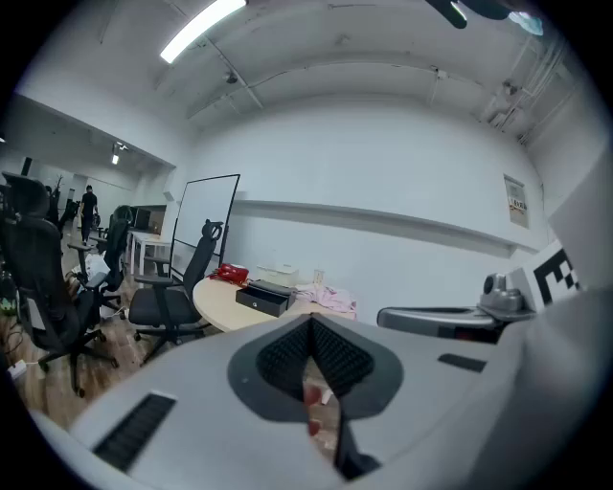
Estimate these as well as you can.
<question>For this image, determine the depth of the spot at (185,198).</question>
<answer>173.3 cm.</answer>
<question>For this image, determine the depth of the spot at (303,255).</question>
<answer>144.2 cm.</answer>
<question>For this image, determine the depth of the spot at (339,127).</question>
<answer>128.4 cm.</answer>
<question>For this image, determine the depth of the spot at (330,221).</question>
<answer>138.2 cm.</answer>
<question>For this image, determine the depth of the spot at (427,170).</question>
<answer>100.7 cm.</answer>
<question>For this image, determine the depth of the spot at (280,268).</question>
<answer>124.5 cm.</answer>
